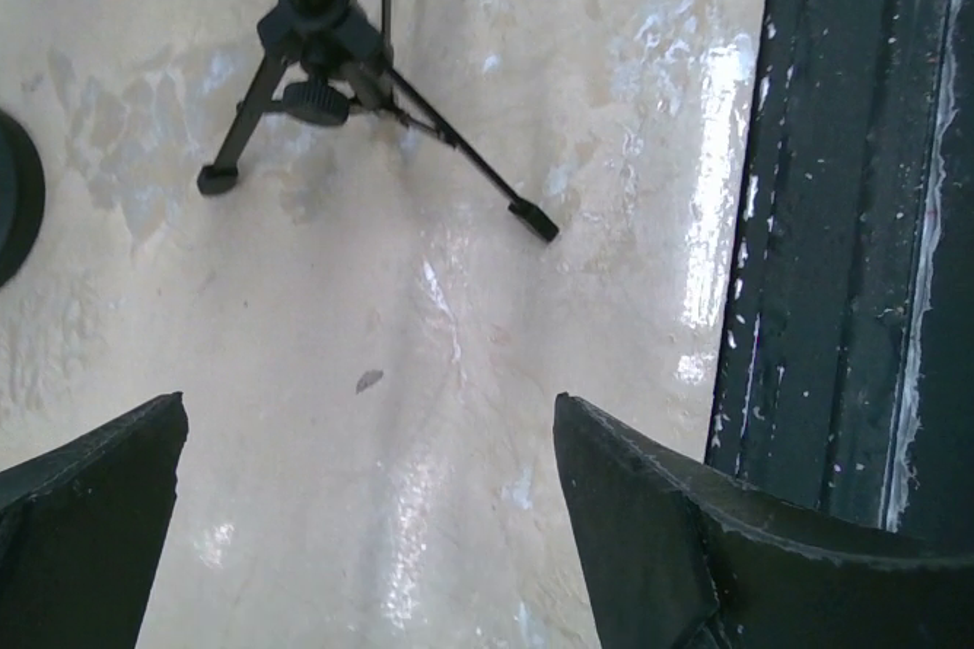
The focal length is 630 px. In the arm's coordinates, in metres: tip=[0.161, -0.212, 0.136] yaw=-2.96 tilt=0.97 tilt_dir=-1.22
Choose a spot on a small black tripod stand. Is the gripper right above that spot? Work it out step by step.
Small black tripod stand: at (321, 35)
Spot straight below the gripper: (450, 390)
Offset right in the image ~ -0.024 m
Offset up in the image ~ 0.110 m
Image right, in the arm's axes = (cos(yaw), sin(yaw)) = (cos(-2.96), sin(-2.96)) = (-0.984, -0.181)
Image up, in the arm's axes = (-sin(yaw), cos(yaw)) = (0.181, -0.984)
Move = offset right * image right + offset up * image up = -0.024 * (-0.984, -0.181) + 0.110 * (0.181, -0.984) = (0.044, -0.104) m
Target = tip + move = (0.161, -0.212) + (0.044, -0.104) = (0.205, -0.316) m
Length of the move = sqrt(0.044**2 + (-0.104)**2) = 0.113 m
Lined up (within 0.02 m)? 0.113 >= 0.02, so no
